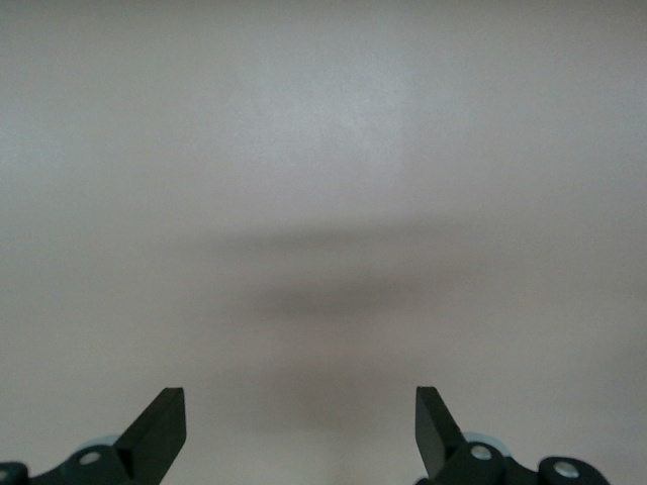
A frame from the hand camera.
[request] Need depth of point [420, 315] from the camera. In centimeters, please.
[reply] It's about 57.1 cm away.
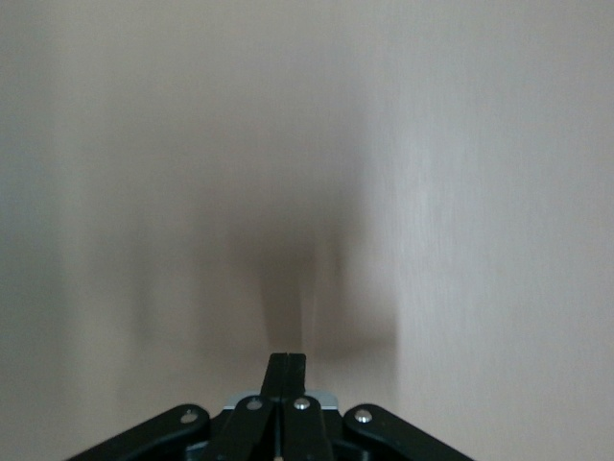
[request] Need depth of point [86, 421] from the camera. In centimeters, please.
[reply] It's about 16.7 cm away.
